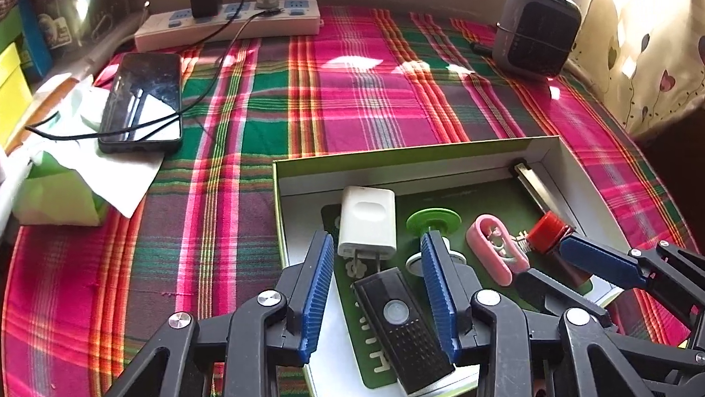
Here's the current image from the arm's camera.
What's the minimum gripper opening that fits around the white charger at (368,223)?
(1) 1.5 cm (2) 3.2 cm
(2)
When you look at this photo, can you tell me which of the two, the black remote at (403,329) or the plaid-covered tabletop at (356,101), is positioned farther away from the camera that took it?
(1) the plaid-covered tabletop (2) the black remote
(1)
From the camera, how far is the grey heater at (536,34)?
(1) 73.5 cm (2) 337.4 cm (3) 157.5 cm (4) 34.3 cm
(4)
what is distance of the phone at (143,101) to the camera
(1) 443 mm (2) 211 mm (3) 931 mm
(2)
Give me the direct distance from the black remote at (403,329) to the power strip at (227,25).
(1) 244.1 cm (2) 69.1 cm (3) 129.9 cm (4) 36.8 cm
(4)
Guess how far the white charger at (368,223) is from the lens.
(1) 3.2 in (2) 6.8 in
(2)
